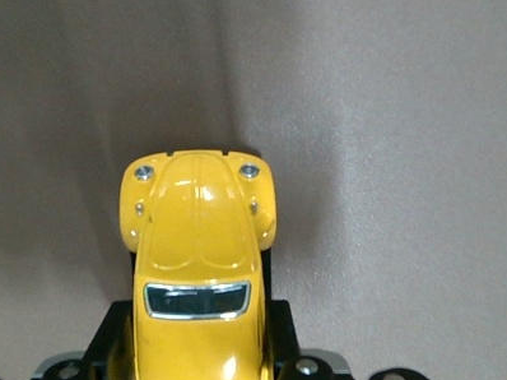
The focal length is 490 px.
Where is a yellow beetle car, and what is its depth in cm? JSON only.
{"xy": [198, 208], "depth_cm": 13.2}
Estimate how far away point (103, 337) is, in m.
0.134
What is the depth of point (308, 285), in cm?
16.8
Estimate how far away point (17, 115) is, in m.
0.156
